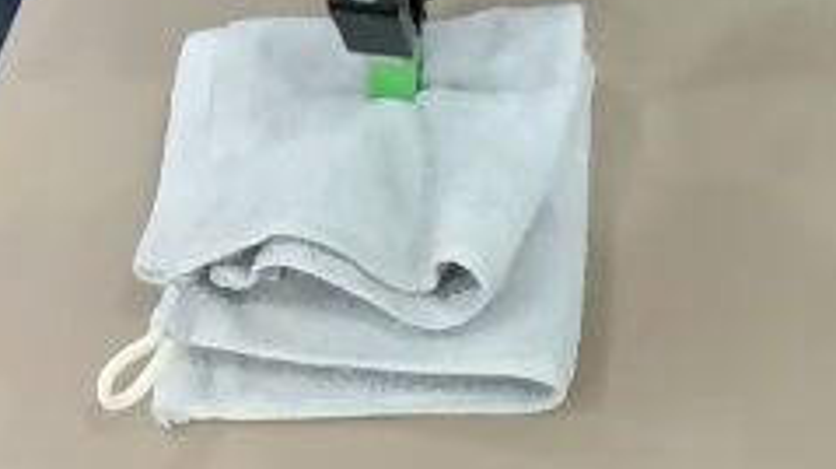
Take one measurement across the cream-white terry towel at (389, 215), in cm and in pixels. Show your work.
Physical span: about 18.0 cm
Endpoints: (148, 225), (585, 208)
Apparent span = sqrt((585 - 148)^2 + (225 - 208)^2) = 437 px
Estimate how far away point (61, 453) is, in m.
0.466
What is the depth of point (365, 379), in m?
0.485
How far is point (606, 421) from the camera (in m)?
0.473
